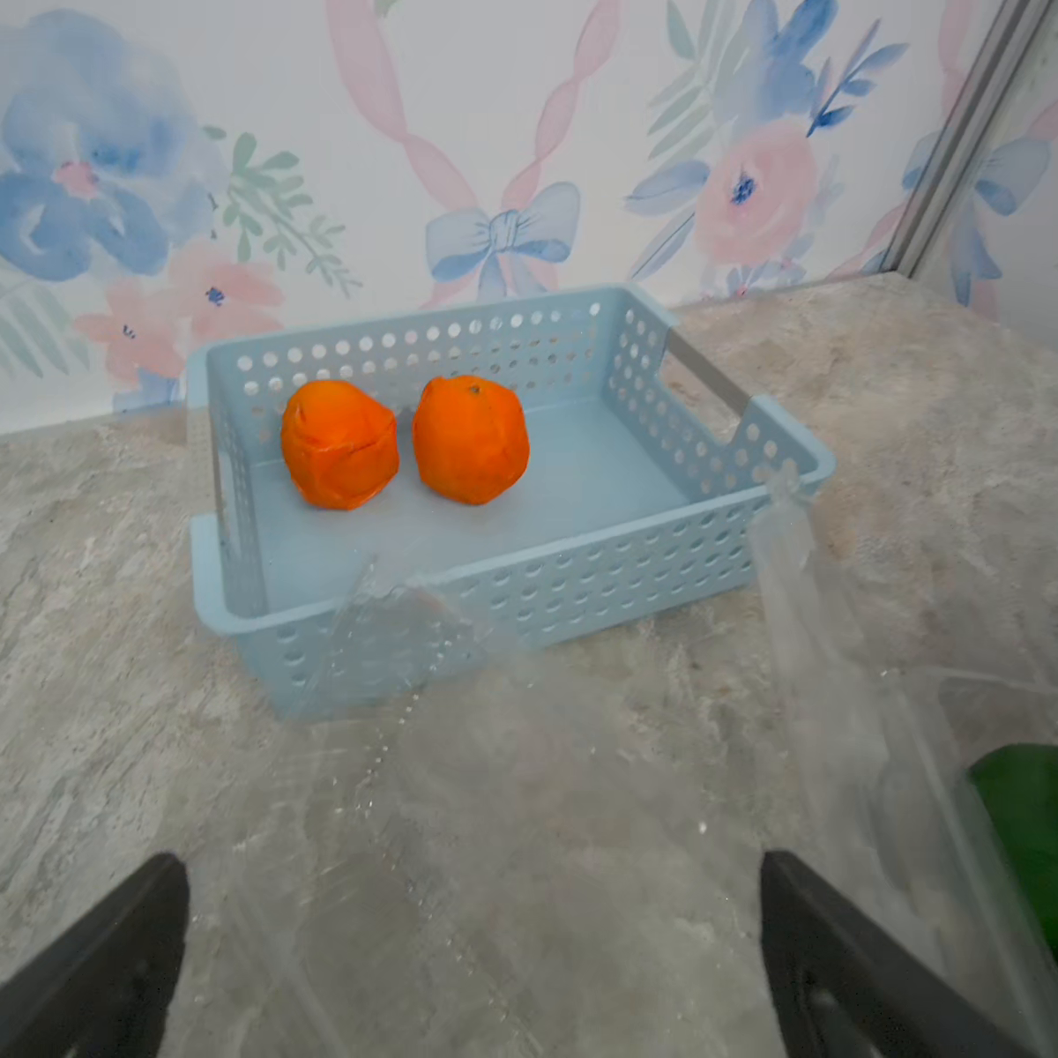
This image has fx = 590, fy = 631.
The camera sees the light-blue basket at a depth of 0.260 metres.
Measured across, the orange seen at (467, 424) comes to 0.070 metres.
Measured in 3D, the distance from the light-blue basket seen at (614, 538) to the orange seen at (467, 424) is 0.126 metres.
